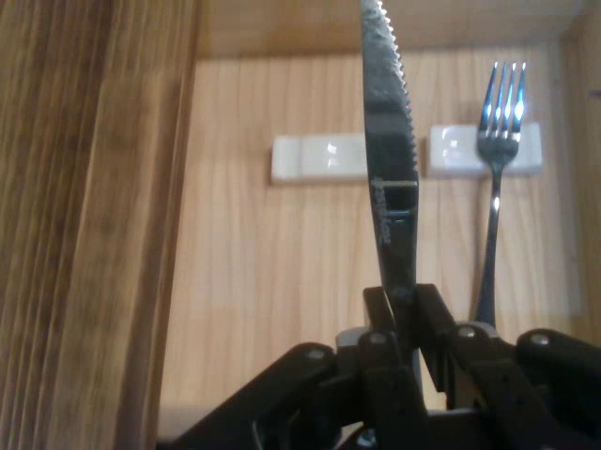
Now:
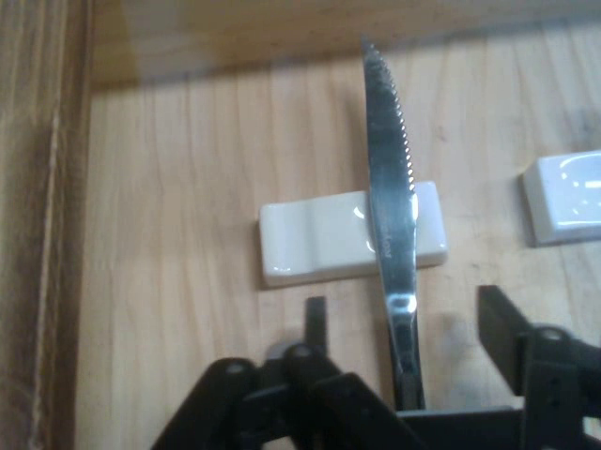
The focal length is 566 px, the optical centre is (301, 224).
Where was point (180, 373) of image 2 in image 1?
[220, 226]
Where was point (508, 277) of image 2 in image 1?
hidden
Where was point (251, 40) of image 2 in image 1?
[280, 40]
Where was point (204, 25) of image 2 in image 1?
[253, 29]
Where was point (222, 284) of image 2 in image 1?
[247, 181]
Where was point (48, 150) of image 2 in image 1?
[177, 95]
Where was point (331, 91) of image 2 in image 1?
[324, 75]
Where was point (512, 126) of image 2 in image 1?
[427, 107]
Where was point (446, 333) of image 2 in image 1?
[368, 219]
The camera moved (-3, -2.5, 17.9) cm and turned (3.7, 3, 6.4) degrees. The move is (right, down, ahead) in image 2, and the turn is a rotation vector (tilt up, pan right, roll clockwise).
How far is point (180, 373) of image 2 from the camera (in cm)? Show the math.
In image 1: (220, 226)
Lens distortion: small
Without the rotation = (220, 226) rotated by (-3.7, -3, -6.4) degrees = (192, 274)
Shift in y = 274 - 373 = -99 px
Pixels from centre = 274 - 224 = 50 px
Depth = (focal length × move down - pixels from centre × move ahead) / shift = (566 × (-2.5) - 50 × 17.9) / (-99) = (-1415 - 895) / (-99) = -2310 / (-99) = 23.3 cm
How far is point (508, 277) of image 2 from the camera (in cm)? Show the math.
In image 1: hidden, so can't triangulate
Depth ≈ 22.9 cm
